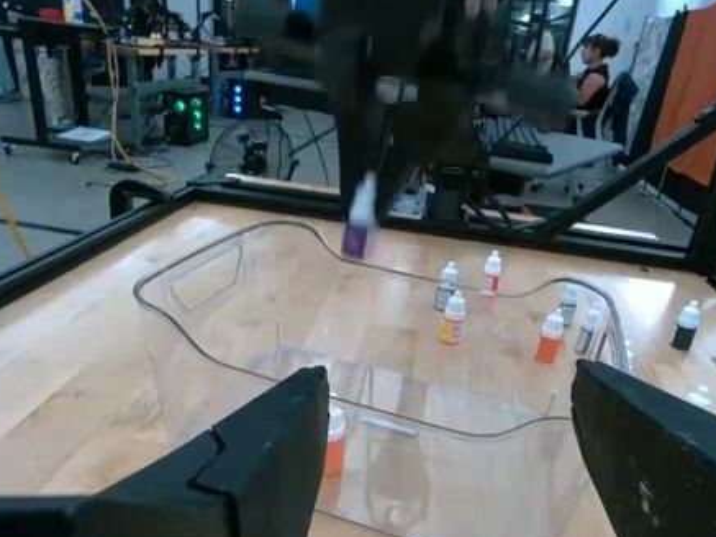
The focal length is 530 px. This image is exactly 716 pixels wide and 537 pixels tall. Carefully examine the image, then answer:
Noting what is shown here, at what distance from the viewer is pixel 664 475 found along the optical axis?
0.07m

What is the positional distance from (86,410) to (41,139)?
4034 mm

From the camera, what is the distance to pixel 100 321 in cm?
46.2

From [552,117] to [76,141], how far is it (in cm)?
404.2

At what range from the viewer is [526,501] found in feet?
0.99

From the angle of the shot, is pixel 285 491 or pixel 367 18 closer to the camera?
pixel 285 491

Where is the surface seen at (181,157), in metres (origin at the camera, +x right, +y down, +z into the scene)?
(-1.277, -0.800, 3.976)

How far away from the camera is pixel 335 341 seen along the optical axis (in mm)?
465

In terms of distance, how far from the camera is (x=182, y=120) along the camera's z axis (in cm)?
432.0

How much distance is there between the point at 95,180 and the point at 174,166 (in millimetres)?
504

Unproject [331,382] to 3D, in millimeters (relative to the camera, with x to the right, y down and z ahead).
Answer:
(-19, 87, 406)

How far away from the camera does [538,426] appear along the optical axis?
36.4 cm

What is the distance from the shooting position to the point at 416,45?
0.24 meters

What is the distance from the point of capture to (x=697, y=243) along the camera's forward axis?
0.68m

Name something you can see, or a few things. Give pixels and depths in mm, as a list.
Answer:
- bottle (358,230): 306 mm

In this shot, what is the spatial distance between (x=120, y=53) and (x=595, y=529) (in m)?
4.15

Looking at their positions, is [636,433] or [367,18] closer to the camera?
[636,433]

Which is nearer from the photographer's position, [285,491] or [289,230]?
[285,491]
